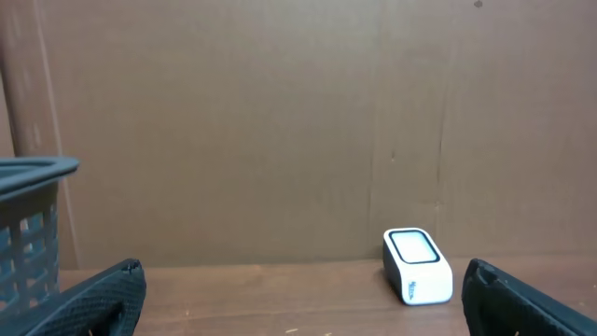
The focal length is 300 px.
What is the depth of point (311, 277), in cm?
59.9
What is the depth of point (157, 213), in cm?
65.1
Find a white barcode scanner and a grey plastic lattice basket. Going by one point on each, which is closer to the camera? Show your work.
White barcode scanner: pixel (415, 264), depth ~ 51.7 cm
Grey plastic lattice basket: pixel (30, 174), depth ~ 22.4 cm
Depths: 22.4 < 51.7
Closer: grey plastic lattice basket
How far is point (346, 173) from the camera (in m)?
0.64
